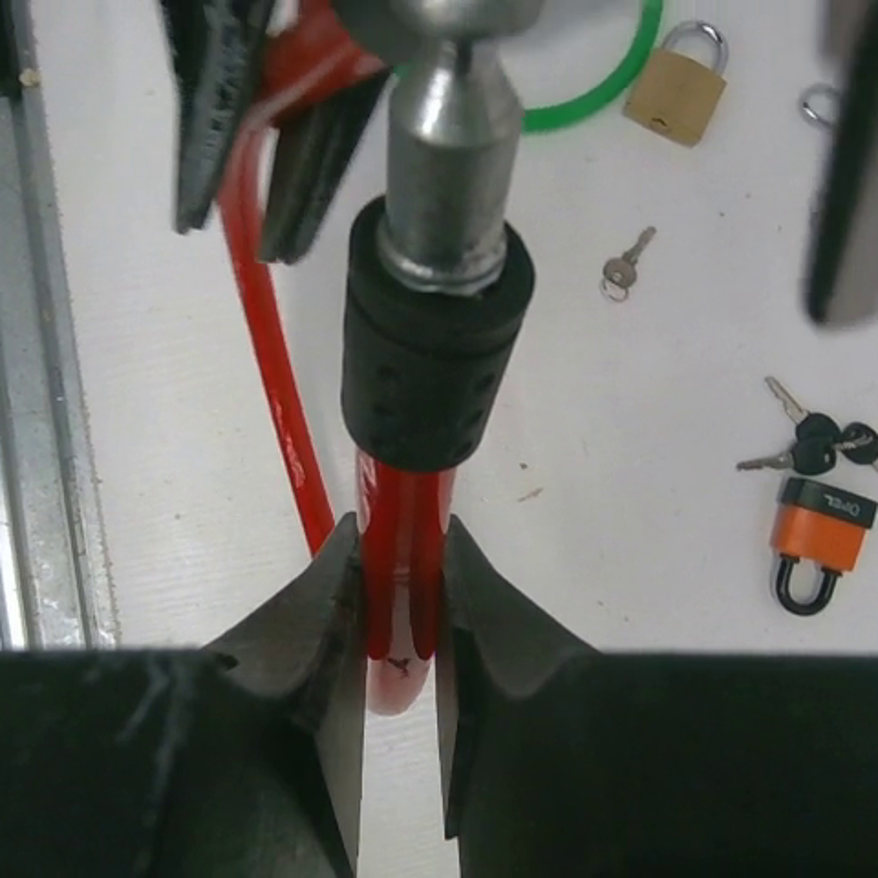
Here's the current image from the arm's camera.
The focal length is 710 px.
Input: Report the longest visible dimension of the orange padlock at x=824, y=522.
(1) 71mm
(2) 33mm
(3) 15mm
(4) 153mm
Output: (1) 71mm
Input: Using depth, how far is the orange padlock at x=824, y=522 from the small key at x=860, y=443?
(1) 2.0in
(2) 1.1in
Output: (1) 2.0in
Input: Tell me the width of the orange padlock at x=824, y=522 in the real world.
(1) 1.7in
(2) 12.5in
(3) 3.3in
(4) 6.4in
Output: (1) 1.7in
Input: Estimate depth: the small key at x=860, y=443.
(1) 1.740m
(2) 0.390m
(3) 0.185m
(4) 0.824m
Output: (2) 0.390m
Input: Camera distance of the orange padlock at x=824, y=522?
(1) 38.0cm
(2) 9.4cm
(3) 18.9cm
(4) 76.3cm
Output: (1) 38.0cm
